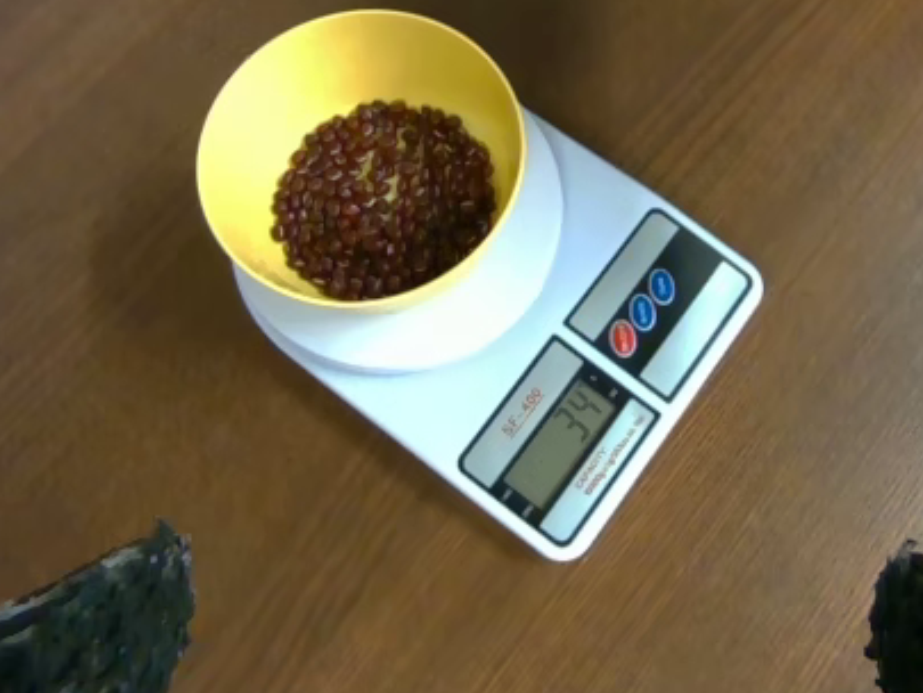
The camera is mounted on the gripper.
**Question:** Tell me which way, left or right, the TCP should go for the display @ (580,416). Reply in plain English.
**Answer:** To center on the display @ (580,416), the arm must translate right.

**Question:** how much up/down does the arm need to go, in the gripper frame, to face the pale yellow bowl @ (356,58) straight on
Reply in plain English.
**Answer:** To bring the jaws onto the pale yellow bowl @ (356,58) vertically in the wrist view, the gripper should travel 1.5 in up.

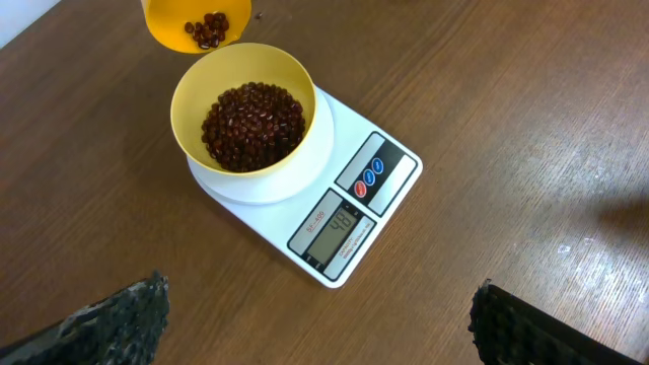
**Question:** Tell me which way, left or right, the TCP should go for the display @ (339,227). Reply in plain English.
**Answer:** To center on the display @ (339,227), the arm must translate right.

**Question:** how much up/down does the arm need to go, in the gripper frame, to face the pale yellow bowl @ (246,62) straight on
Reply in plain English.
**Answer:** To bring the jaws onto the pale yellow bowl @ (246,62) vertically in the wrist view, the gripper should travel 1.5 in up.

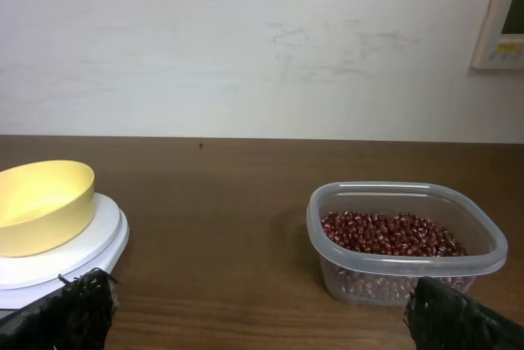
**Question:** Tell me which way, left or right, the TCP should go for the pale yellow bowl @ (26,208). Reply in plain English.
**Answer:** To center on the pale yellow bowl @ (26,208), the arm must translate left.

